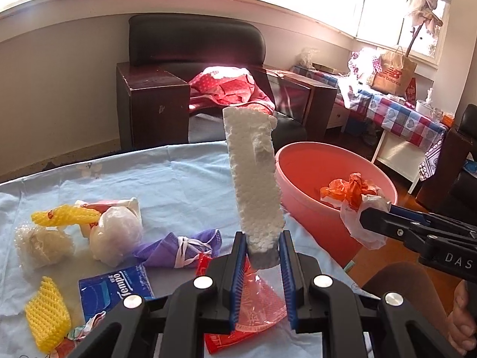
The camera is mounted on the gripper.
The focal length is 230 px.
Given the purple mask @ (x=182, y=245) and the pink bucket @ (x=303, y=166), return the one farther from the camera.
The pink bucket is more distant.
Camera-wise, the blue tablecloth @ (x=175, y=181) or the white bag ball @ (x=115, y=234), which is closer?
Looks like the white bag ball.
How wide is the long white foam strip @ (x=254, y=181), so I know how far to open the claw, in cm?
2.5 cm
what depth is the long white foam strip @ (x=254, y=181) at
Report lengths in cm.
I'd estimate 13.0 cm.
